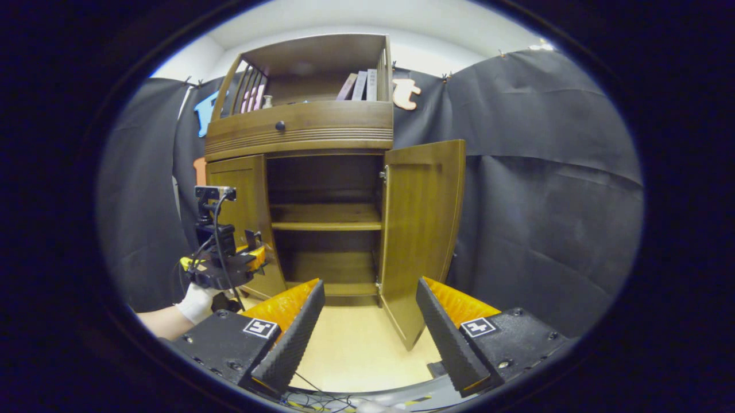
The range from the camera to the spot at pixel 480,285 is 82.1 cm.
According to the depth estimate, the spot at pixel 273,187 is 76.1 cm from the camera.
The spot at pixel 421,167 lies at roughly 24.3 cm from the camera.
